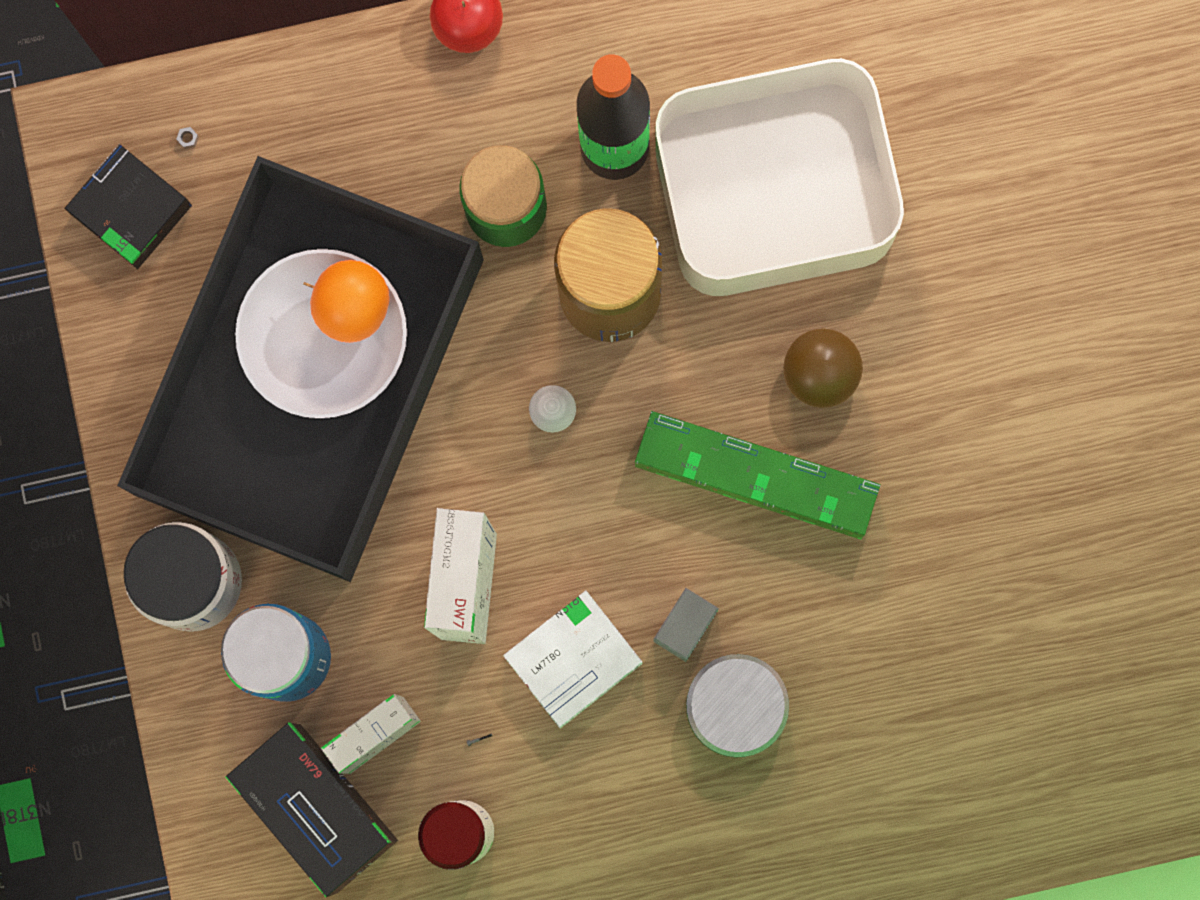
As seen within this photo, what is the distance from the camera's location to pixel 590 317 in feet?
6.87

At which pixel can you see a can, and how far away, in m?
(737, 705), 2.123 m

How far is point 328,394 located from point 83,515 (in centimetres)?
86.1

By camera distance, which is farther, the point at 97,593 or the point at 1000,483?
the point at 97,593

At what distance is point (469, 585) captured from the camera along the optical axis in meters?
2.00

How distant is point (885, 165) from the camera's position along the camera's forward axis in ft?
7.13

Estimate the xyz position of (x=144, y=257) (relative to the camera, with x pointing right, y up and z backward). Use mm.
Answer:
(-392, 166, -2206)

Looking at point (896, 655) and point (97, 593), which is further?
point (97, 593)

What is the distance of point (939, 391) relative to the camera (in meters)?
2.19

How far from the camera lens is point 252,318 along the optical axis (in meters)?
2.18

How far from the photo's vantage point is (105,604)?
2.94 meters

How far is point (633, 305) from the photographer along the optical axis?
206.8 centimetres

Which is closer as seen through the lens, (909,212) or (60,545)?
(909,212)

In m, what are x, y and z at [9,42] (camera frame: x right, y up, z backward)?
(-0.697, 0.481, -3.028)

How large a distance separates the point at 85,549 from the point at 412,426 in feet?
2.94

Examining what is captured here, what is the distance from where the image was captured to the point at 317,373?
2.19 metres

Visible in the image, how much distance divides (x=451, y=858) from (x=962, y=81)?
31.50 inches

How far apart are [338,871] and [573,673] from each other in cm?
25.3
